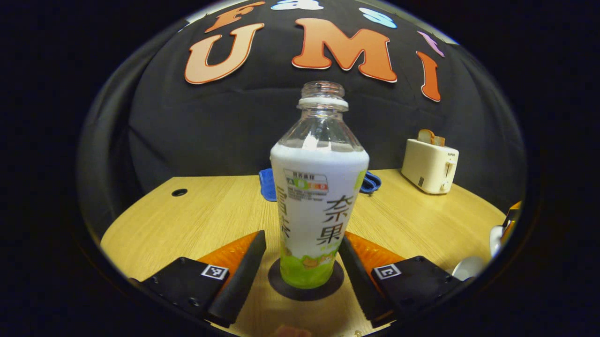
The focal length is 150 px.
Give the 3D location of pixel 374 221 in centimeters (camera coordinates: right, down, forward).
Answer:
(14.1, 10.8, 24.3)

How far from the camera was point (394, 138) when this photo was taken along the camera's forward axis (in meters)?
0.43

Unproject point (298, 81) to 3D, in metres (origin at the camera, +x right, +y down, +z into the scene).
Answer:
(-0.002, -0.275, 0.339)

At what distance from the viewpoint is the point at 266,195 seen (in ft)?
1.12

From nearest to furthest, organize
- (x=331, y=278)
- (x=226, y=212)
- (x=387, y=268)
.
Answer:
(x=387, y=268) < (x=331, y=278) < (x=226, y=212)

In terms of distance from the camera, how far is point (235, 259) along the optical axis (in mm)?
89

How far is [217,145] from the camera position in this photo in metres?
0.40

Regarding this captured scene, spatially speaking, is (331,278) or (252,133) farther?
(252,133)

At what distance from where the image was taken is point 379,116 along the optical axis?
388 mm

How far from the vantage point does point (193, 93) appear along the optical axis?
319 mm

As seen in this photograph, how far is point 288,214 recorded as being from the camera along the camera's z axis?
0.292 ft

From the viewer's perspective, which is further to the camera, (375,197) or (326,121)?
(375,197)

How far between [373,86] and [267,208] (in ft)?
1.58

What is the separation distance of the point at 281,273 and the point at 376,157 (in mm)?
474

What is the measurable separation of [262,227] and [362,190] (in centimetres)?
26.5

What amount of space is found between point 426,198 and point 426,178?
6.7cm

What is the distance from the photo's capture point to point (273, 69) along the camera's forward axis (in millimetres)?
319

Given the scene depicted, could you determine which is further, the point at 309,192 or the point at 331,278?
the point at 331,278

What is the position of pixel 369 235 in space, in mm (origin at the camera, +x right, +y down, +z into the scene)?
(115, 121, 205)

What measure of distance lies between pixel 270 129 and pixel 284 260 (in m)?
0.37

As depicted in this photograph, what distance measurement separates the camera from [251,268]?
9.2 cm

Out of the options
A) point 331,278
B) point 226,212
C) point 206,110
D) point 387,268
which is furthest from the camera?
point 206,110

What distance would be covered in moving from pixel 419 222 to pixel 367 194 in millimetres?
161
